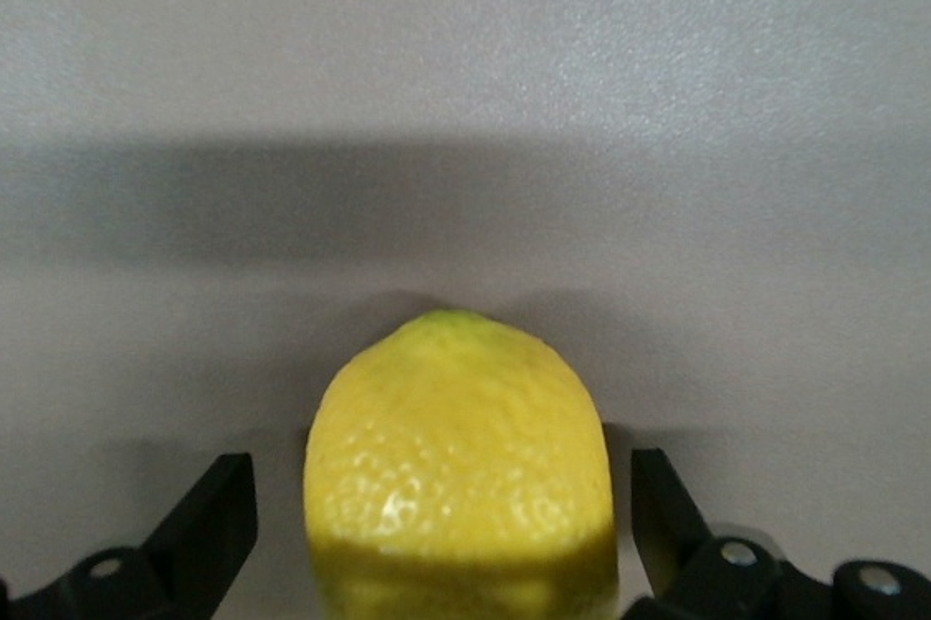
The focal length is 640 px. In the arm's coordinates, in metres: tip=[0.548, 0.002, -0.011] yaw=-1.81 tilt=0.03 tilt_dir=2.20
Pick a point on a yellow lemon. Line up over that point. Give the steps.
Yellow lemon: pixel (458, 465)
Spot straight below the gripper: (444, 460)
Offset right in the image: about 0.007 m
Offset up in the image: about 0.027 m
Image right, in the arm's axes = (cos(yaw), sin(yaw)) = (cos(-1.81), sin(-1.81)) = (-0.237, -0.972)
Image up, in the arm's axes = (-sin(yaw), cos(yaw)) = (0.972, -0.237)
Move = offset right * image right + offset up * image up = 0.007 * (-0.237, -0.972) + 0.027 * (0.972, -0.237) = (0.025, -0.013) m
Target = tip + move = (0.548, 0.002) + (0.025, -0.013) = (0.573, -0.011) m
Distance to move = sqrt(0.025^2 + (-0.013)^2) = 0.028 m
Lined up before the move (within 0.02 m)? 0.028 >= 0.02, so no
